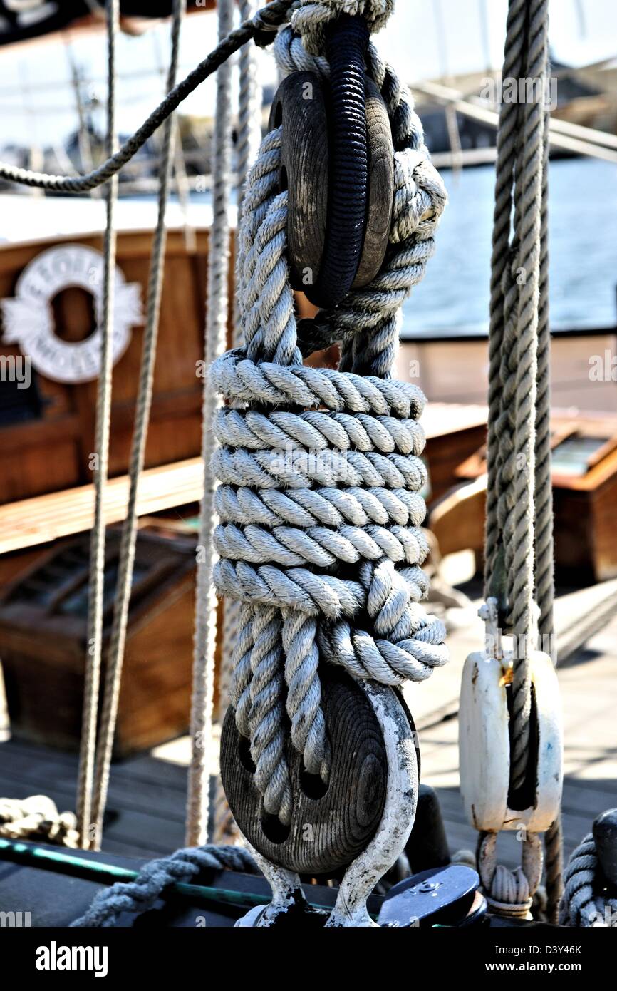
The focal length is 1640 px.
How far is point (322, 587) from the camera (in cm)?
137.0
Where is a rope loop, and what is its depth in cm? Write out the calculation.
Position in the image: (508, 881)
Endpoints: (495, 833), (514, 917)
Size in the image = sqrt((514 - 495)**2 + (917 - 833)**2) = 86 px
Real size ~ 9.3 cm
Depth = focal length * real size / size in the image = 1640 * 9.3 / 86 = 177.3 cm
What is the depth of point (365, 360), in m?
1.463
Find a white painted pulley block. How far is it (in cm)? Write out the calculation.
Position in the image: (496, 744)
Endpoints: (504, 655), (510, 828)
Size in the image = sqrt((510 - 504)**2 + (828 - 655)**2) = 173 px
Real size ~ 17.5 cm
Depth = focal length * real size / size in the image = 1640 * 17.5 / 173 = 165.9 cm
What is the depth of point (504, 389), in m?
1.699
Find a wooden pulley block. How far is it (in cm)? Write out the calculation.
Position in the image: (334, 810)
Endpoints: (284, 925), (380, 685)
Size in the image = sqrt((380 - 284)**2 + (925 - 685)**2) = 258 px
Real size ~ 21.8 cm
Depth = focal length * real size / size in the image = 1640 * 21.8 / 258 = 138.6 cm
